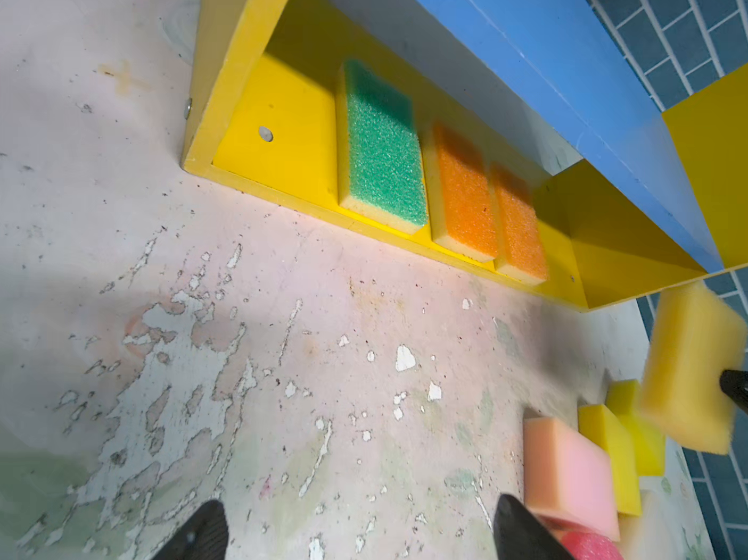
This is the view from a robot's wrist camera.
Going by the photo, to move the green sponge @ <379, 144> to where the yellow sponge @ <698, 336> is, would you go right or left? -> right
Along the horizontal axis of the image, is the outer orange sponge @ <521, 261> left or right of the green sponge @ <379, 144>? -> right
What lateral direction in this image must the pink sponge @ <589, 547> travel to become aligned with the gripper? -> left
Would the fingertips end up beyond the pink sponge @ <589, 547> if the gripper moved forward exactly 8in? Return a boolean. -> true
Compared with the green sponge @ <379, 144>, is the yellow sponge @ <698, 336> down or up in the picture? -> down
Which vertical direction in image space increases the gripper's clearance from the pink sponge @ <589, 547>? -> up
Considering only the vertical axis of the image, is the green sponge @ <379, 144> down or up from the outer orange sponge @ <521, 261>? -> up
